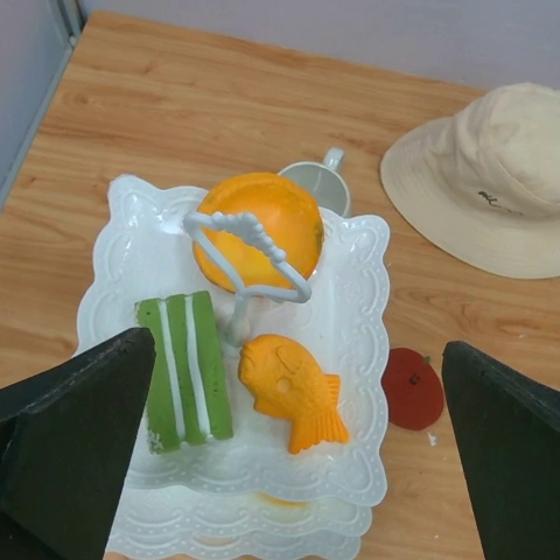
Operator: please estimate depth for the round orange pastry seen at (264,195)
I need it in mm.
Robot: 242
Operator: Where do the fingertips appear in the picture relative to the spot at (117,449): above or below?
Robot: above
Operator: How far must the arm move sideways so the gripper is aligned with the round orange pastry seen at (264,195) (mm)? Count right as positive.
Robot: -18
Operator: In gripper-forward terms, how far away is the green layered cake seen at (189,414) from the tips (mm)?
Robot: 8
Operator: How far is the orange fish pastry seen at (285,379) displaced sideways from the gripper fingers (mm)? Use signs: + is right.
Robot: -6
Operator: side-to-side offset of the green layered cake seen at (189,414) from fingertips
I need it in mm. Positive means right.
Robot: -44
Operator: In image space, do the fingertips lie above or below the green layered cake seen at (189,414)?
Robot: above
